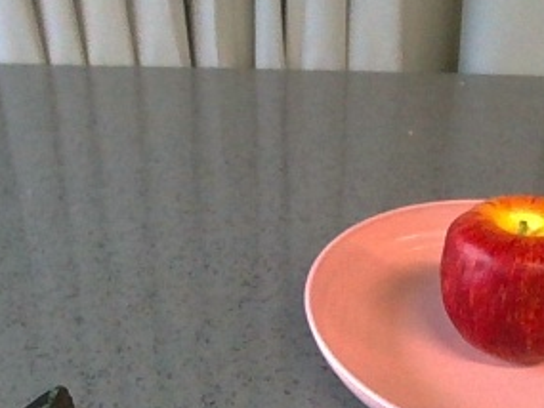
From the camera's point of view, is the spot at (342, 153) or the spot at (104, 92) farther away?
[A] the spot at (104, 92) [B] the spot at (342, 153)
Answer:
[A] the spot at (104, 92)
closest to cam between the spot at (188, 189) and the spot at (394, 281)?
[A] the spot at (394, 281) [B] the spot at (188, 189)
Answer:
[A] the spot at (394, 281)
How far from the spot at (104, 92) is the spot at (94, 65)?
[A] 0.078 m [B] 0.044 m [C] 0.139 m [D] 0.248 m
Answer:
[A] 0.078 m
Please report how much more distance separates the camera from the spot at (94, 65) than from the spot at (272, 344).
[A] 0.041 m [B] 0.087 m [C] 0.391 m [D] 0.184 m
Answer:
[C] 0.391 m
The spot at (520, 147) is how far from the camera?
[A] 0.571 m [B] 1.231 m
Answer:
[A] 0.571 m
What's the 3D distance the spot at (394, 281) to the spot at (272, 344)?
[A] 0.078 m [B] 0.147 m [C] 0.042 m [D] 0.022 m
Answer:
[A] 0.078 m
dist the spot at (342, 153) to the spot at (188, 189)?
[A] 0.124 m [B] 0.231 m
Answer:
[A] 0.124 m
